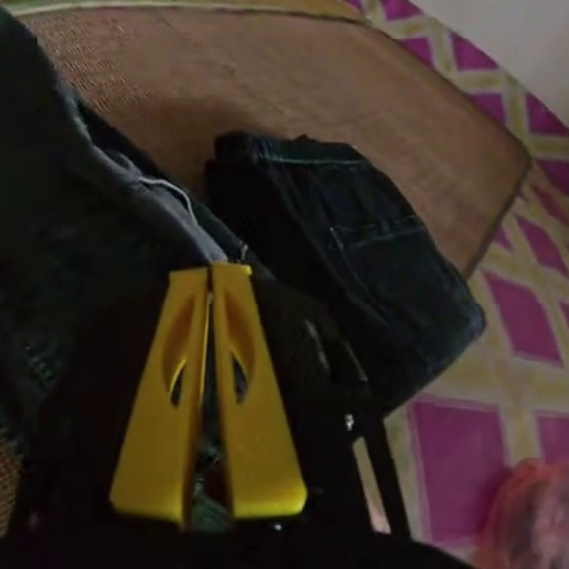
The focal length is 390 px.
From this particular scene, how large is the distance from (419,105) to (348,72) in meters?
0.30

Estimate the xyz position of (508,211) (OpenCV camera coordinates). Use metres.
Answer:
(0.713, -0.218, 1.130)

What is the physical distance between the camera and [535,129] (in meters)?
1.67

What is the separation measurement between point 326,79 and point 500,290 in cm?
76.1

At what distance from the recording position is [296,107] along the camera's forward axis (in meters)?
0.90

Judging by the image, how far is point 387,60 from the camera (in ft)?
4.88

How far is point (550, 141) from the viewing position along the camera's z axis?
1654 mm

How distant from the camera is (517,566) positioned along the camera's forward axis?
1.448ft

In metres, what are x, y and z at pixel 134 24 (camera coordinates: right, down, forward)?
(-0.376, -0.696, 0.852)

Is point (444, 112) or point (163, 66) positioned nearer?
point (163, 66)

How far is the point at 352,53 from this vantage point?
1343 millimetres

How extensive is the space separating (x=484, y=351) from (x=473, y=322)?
181 millimetres

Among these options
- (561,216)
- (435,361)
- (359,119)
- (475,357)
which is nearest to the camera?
(435,361)

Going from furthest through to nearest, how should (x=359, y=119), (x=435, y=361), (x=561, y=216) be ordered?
(x=561, y=216) > (x=359, y=119) > (x=435, y=361)

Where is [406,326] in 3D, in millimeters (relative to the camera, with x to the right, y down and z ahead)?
(160, 55, 503)

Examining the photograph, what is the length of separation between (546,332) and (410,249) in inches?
21.60

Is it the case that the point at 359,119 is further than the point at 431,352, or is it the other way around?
the point at 359,119

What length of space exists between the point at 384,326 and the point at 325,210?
185mm

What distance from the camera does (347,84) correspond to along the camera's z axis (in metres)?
1.13

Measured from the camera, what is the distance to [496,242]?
3.207 ft

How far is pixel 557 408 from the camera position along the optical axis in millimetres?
733

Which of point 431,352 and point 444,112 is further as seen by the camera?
point 444,112

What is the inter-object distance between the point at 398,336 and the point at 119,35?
923mm
